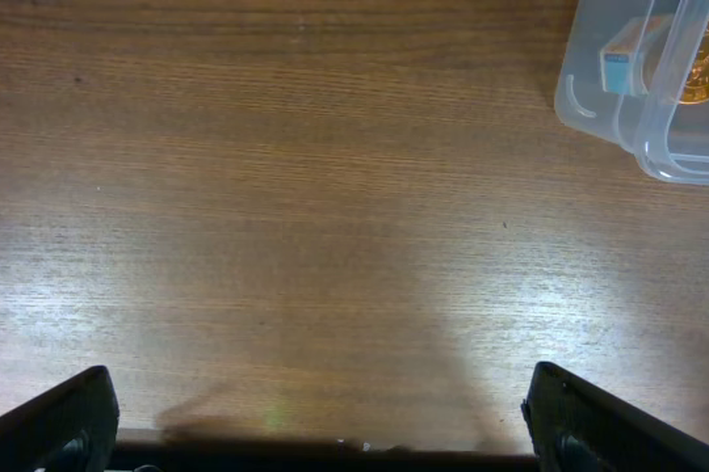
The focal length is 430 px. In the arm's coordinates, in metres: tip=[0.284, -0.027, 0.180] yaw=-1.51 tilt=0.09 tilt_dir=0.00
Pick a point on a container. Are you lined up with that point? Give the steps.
Container: at (675, 93)
Spot straight below the gripper: (323, 182)
Offset right in the picture ~ 0.136 m
Offset up in the picture ~ 0.060 m
Picture right, in the arm's axes = (cos(yaw), sin(yaw)) = (cos(-1.51), sin(-1.51)) = (0.061, -0.998)
Picture up, in the arm's axes = (-sin(yaw), cos(yaw)) = (0.998, 0.061)
Move = offset right * picture right + offset up * picture up = 0.136 * (0.061, -0.998) + 0.060 * (0.998, 0.061) = (0.068, -0.132) m
New position = tip + move = (0.284, -0.027) + (0.068, -0.132) = (0.352, -0.159) m
Distance to move = sqrt(0.068**2 + (-0.132)**2) = 0.148 m
Lined up (within 0.02 m)? 0.148 >= 0.02, so no
